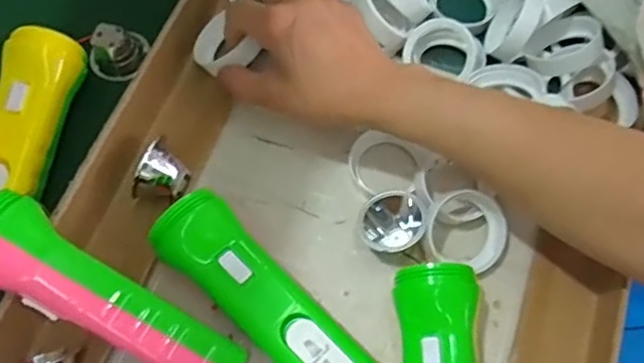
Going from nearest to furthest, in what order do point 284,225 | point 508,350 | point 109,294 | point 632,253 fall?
1. point 632,253
2. point 109,294
3. point 508,350
4. point 284,225

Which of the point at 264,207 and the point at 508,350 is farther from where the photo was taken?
the point at 264,207

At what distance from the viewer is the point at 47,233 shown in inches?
13.33

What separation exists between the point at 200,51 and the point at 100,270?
0.173m

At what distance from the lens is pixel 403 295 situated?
36.3 cm

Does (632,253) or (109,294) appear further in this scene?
(109,294)

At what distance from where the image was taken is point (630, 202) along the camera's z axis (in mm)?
290

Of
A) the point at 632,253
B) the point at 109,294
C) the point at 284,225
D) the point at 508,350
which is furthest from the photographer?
the point at 284,225

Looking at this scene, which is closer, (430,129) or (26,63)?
(430,129)

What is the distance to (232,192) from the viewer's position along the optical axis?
0.427m

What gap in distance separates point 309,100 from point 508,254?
6.53 inches

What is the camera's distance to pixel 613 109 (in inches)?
17.79

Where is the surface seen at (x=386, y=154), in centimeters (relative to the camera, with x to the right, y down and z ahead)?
(4.6, -1.9, 43.8)

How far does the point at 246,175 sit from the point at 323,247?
7.3cm

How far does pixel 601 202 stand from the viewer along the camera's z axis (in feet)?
0.980

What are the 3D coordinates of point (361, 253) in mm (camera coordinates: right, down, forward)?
(26, 47, 409)

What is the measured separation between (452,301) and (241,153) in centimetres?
17.9

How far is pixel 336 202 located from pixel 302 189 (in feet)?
0.084

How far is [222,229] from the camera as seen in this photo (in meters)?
0.379

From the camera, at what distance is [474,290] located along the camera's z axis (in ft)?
1.163

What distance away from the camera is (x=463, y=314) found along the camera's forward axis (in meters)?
0.349

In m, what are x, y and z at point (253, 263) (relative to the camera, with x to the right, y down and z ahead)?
(-0.040, 0.048, 0.373)

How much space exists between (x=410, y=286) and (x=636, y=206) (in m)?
0.133
